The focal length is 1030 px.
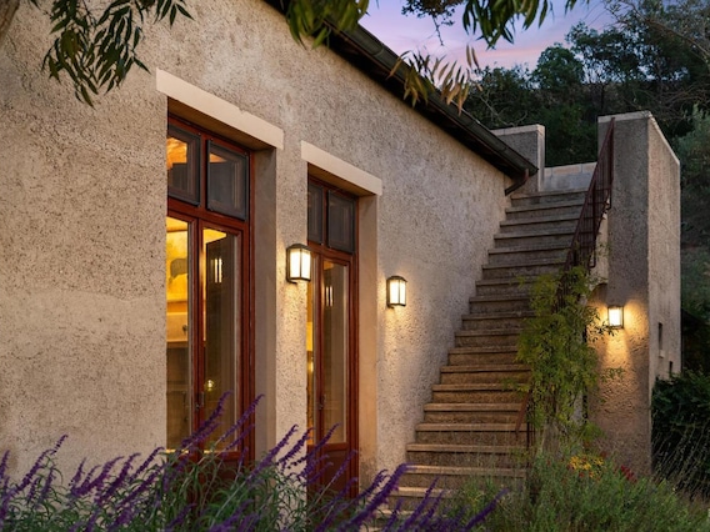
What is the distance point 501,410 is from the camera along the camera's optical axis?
10.1 meters

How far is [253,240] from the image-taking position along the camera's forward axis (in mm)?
7572

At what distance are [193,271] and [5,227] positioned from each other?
79.1 inches

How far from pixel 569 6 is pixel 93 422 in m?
3.36

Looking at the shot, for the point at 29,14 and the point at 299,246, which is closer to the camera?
the point at 29,14

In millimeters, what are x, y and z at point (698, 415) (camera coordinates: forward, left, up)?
(12116, -4022, -1751)

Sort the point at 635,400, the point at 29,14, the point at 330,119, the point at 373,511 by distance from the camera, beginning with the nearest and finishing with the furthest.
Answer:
the point at 373,511 < the point at 29,14 < the point at 330,119 < the point at 635,400

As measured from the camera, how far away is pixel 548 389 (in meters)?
9.99

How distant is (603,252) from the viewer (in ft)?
40.5

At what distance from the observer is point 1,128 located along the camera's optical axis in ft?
16.4

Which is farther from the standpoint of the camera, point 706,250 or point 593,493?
point 706,250

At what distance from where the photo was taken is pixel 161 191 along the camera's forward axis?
620 centimetres

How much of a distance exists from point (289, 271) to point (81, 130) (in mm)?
2436

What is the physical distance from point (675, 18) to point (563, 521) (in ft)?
43.7

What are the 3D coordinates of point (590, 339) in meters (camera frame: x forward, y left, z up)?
(12.32, -2.81, -0.87)

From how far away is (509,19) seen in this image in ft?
12.0

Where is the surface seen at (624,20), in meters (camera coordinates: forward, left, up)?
(15.93, -4.15, 3.79)

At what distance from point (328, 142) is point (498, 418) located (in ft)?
11.2

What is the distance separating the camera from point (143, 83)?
603 centimetres

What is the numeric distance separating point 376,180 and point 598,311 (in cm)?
469

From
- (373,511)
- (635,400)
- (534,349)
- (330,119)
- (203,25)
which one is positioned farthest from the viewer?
(635,400)

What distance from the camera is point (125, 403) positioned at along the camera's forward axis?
19.0 ft

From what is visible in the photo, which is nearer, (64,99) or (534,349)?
(64,99)
